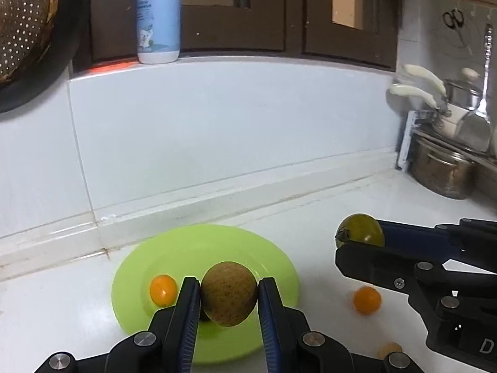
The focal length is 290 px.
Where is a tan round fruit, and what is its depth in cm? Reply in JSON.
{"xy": [227, 286], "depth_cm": 11.4}
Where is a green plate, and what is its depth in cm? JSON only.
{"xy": [181, 253], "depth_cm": 37.9}
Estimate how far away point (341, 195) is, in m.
0.54
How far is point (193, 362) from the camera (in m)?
0.23
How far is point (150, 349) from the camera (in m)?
0.07
